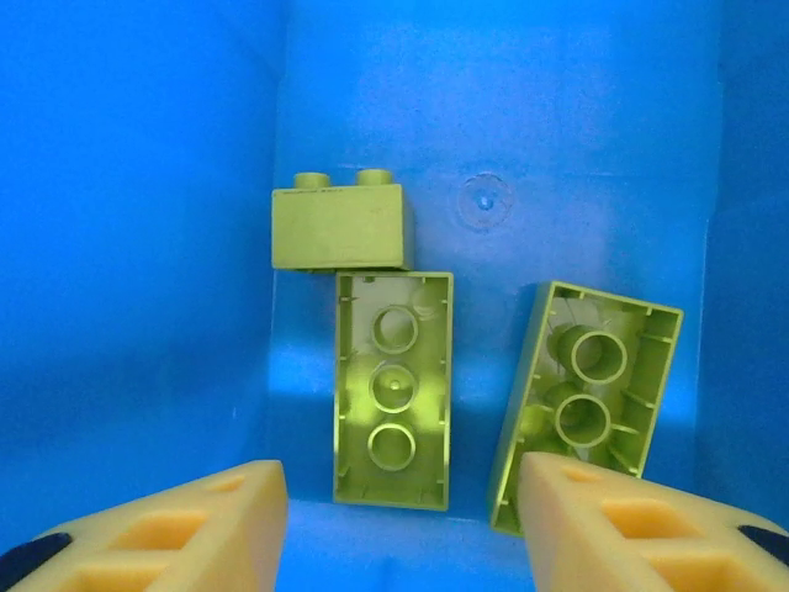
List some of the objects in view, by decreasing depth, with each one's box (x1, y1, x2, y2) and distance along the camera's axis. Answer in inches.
1. green toy brick: [334, 273, 454, 511], 5.3 in
2. green toy brick: [488, 281, 683, 534], 4.7 in
3. green toy brick: [271, 169, 413, 270], 4.5 in

